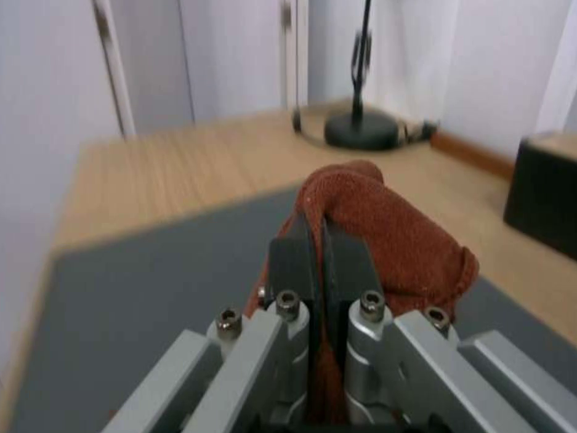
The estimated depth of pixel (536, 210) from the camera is 35.1 centimetres.
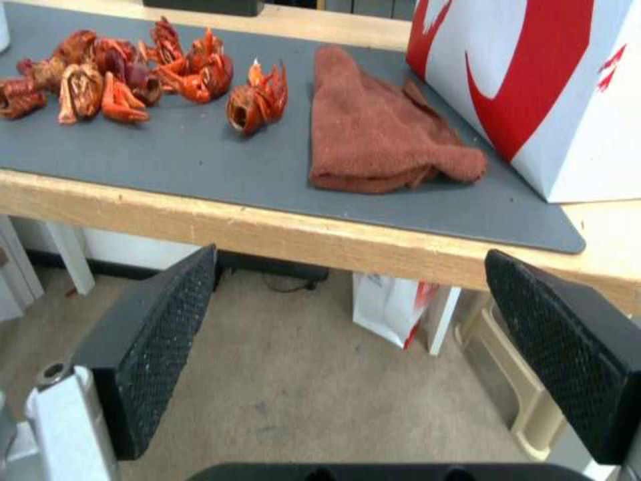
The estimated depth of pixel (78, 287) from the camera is 110.9 centimetres.
